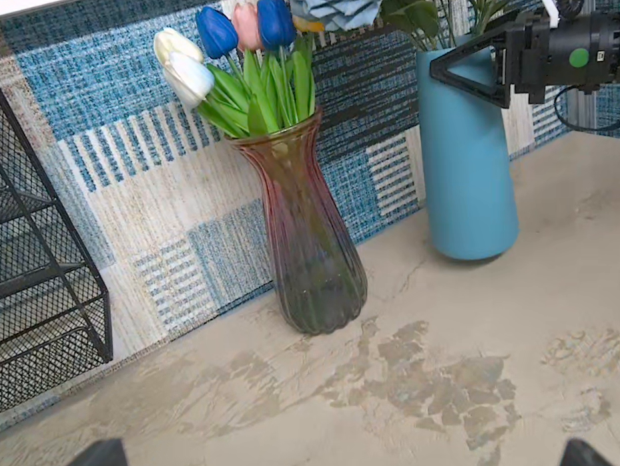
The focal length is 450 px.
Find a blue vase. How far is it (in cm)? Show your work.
Location: (471, 205)
Endpoints: (454, 87), (478, 259)
Size in the image = √((478 − 454)² + (259 − 87)²) = 174 px
Actual size ≈ 18.1 cm
Depth = focal length × actual size ÷ size in the image = 450 × 18.1 ÷ 174 = 46.8 cm
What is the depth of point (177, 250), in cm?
55.1
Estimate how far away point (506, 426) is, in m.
0.342
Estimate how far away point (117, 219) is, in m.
0.512
